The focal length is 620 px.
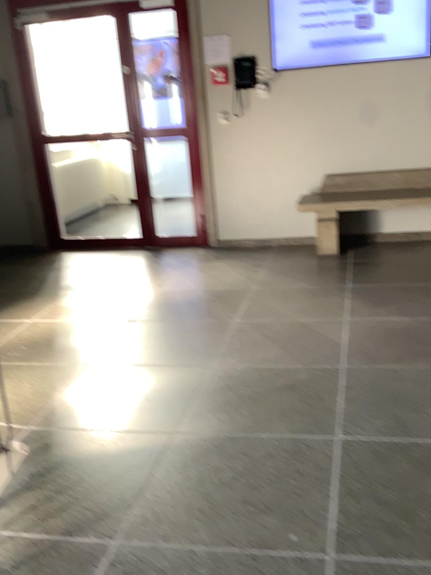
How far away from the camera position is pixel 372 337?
3392 millimetres

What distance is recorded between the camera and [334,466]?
228 centimetres

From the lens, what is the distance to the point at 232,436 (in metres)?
2.57

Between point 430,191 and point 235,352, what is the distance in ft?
8.04

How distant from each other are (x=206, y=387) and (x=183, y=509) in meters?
0.95

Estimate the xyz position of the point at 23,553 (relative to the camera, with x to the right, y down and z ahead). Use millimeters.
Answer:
(-622, 858, 1980)

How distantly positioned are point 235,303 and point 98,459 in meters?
1.92

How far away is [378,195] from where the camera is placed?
16.3ft

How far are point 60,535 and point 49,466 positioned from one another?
1.51 feet

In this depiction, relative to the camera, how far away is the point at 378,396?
108 inches

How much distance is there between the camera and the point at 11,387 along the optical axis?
3.20 meters

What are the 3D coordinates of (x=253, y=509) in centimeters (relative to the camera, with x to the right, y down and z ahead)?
(13, 76, 209)

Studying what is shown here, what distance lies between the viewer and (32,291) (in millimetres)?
4844

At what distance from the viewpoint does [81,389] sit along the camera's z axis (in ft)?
10.2

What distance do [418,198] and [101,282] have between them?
2.61 metres

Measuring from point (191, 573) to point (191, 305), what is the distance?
2500 mm

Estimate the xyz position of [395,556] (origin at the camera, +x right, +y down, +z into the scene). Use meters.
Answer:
(0.54, 0.80, 1.80)

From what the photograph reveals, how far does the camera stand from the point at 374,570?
1.75 m
